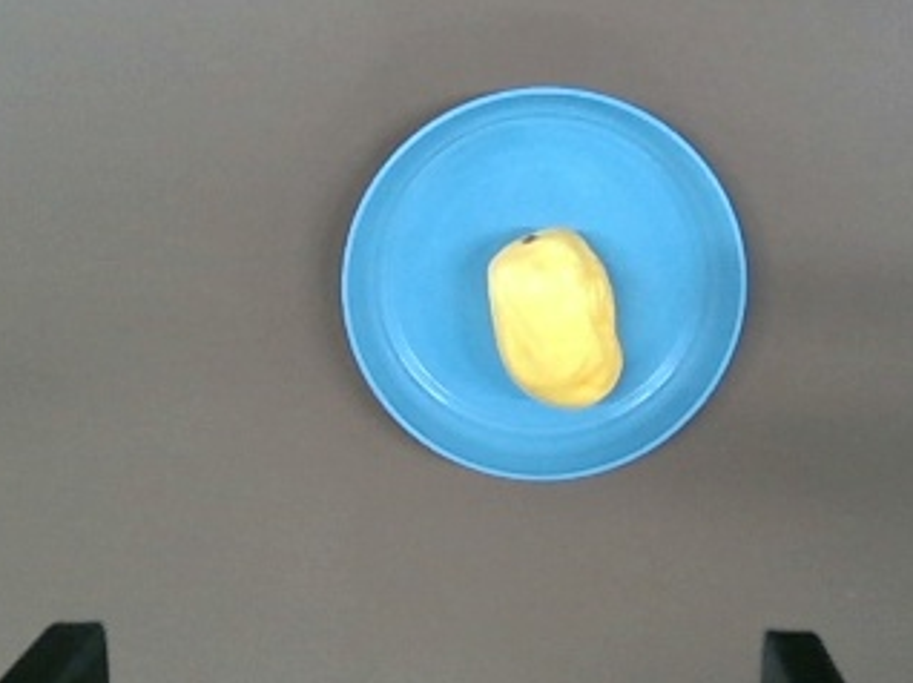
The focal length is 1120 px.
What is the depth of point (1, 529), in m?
0.58
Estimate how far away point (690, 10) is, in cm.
53.9
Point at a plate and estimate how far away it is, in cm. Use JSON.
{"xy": [515, 162], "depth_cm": 54.5}
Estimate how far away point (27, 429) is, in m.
0.57
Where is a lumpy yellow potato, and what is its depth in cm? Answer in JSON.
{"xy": [546, 282], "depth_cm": 51.8}
